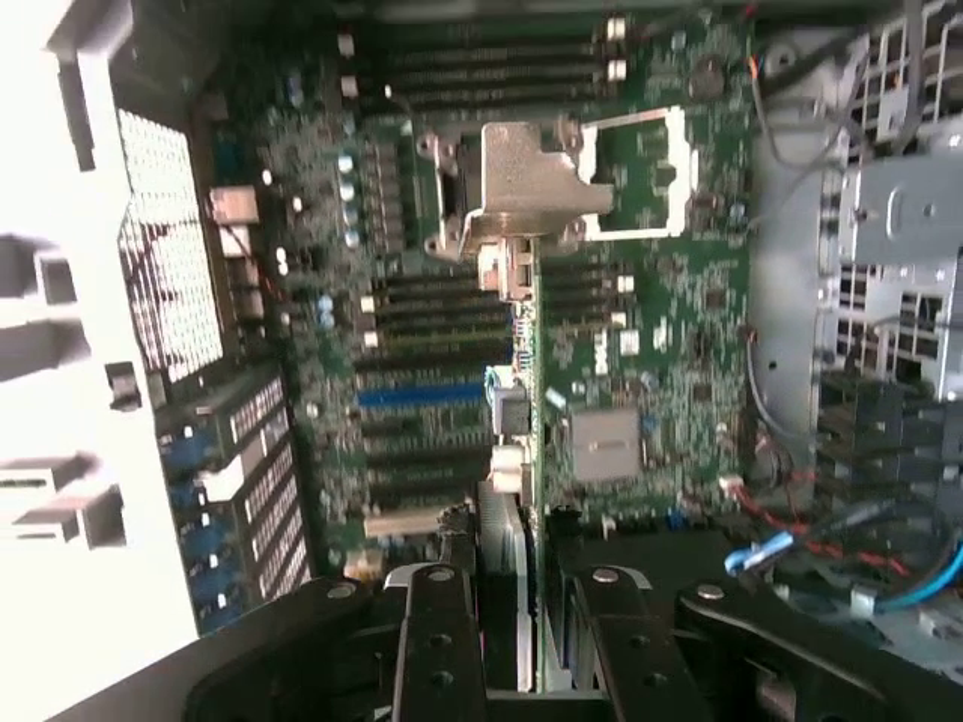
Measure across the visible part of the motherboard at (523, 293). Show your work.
Real span ~ 28.4 cm
Endpoints: (272, 300), (746, 287)
Span in pixels = sqrt((746 - 272)**2 + (300 - 287)**2) = 474 px
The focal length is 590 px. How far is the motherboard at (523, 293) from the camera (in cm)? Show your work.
Depth = focal length * real span / span in pixels = 590 * 28.4 / 474 = 35.4 cm
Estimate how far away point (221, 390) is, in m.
0.283
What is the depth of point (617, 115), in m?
0.335
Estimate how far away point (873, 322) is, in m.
0.344
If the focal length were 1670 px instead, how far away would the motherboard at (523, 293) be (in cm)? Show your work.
Depth = focal length * real span / span in pixels = 1670 * 28.4 / 474 = 100.1 cm
